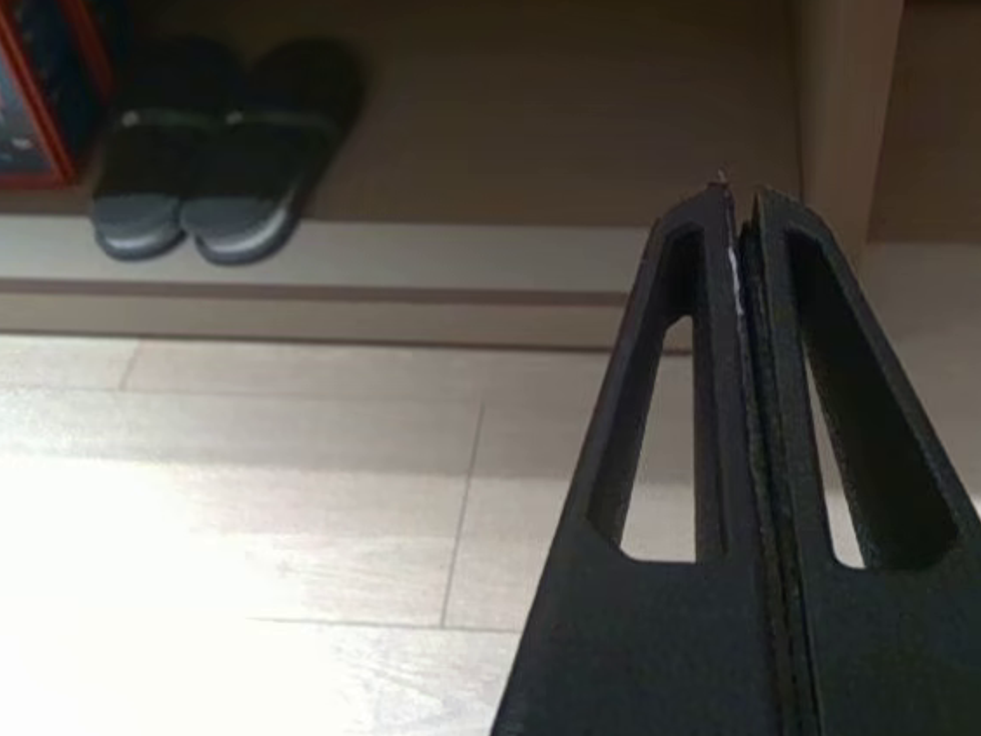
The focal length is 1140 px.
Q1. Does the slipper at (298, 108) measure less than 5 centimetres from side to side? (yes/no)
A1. no

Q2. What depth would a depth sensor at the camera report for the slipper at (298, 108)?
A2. 102.2 centimetres

